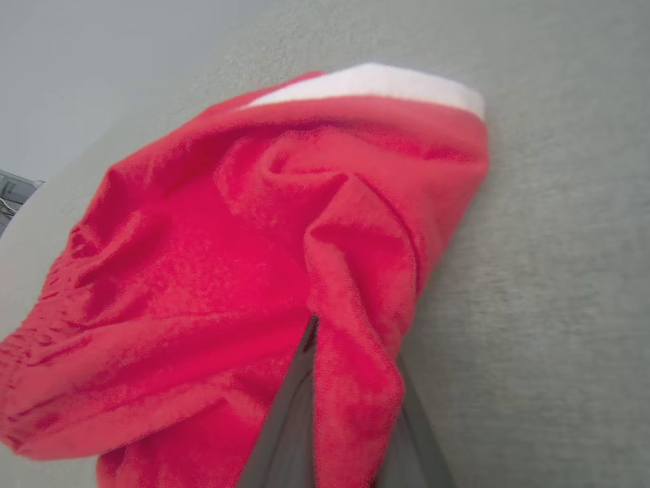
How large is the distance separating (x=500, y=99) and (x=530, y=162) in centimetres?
2.6

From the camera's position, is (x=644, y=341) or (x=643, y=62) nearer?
(x=644, y=341)

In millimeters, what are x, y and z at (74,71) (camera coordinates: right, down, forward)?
(-420, -288, 589)

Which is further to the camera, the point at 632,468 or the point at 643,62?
the point at 643,62

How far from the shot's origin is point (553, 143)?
0.088m

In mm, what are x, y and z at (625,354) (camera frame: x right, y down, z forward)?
(62, 22, 62)

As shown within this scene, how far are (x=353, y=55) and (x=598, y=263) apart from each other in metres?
0.132

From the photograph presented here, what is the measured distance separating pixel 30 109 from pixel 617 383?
0.921 m

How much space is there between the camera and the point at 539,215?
82mm

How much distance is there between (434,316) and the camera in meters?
0.088

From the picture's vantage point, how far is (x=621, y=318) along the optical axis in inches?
2.56

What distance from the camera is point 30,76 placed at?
1.969 feet

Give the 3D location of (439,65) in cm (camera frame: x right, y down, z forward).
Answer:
(4.1, -6.4, 12.2)

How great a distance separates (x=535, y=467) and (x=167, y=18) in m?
0.623

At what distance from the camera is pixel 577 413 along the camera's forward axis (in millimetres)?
63

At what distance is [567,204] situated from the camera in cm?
8.0

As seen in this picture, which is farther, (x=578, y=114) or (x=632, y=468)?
(x=578, y=114)

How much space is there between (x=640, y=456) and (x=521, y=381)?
2.4 cm

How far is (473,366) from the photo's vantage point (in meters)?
0.078

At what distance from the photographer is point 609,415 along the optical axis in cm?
6.0

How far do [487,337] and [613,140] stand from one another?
0.058 m
